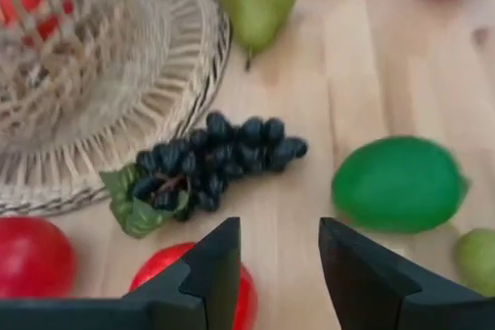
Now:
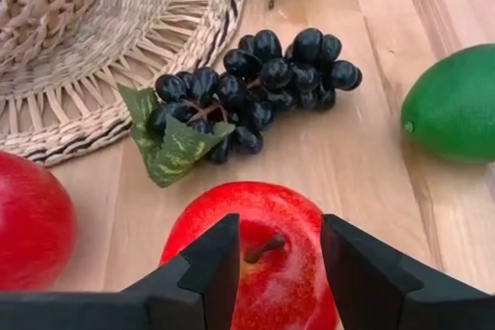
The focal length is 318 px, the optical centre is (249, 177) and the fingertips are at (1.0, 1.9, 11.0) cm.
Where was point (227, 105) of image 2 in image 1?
[191, 174]
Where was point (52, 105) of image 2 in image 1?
[67, 161]
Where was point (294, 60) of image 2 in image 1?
[243, 141]
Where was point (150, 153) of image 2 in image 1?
[130, 214]
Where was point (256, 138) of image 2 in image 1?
[213, 201]
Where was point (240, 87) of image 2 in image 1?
[197, 164]
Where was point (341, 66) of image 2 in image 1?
[281, 147]
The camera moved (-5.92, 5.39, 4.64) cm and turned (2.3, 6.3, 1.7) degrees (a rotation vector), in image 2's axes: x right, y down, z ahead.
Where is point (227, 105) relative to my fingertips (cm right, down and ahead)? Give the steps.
Same point in image 1: (191, 174)
Lens distortion: small
Corrected for the turn = (191, 174) rotated by (-2.3, -6.3, -1.7) degrees = (154, 189)
Parallax in y = 189 − 105 = 84 px
Pixels from centre = 189 − 177 = 12 px
Depth = (focal length × move down − pixels from centre × move ahead) ÷ parallax = (318 × 5.39 − 12 × 4.64) ÷ 84 = (1714.02 − 55.68) ÷ 84 = 1658.34 ÷ 84 = 19.7 cm
Right of the camera = (x − centre x) × depth ÷ focal length = (227 − 249) × 19.7 ÷ 318 = -1.4 cm
Down from the camera = (y − centre y) × depth ÷ focal length = (105 − 177) × 19.7 ÷ 318 = -4.5 cm
From the fingertips = (right, down, depth) − fingertips = (-1.4, -4.5, 19.7) − (1.0, 1.9, 11.0) = (-2.4, -6.4, 8.7) cm
Between the fingers? no
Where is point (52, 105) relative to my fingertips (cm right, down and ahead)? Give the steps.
Same point in image 1: (67, 161)
Lens distortion: small
Corrected for the turn = (67, 161) rotated by (-2.3, -6.3, -1.7) degrees = (17, 179)
Parallax in y = 179 − 105 = 74 px
Pixels from centre = 179 − 177 = 2 px
Depth = (focal length × move down − pixels from centre × move ahead) ÷ parallax = (318 × 5.39 − 2 × 4.64) ÷ 74 = (1714.02 − 9.28) ÷ 74 = 1704.74 ÷ 74 = 23.0 cm
Right of the camera ≈ -14.5 cm
Down from the camera ≈ -5.3 cm
From the fingertips = (right, down, depth) − fingertips = (-14.5, -5.3, 23.0) − (1.0, 1.9, 11.0) = (-15.5, -7.2, 12.0) cm
Between the fingers? no
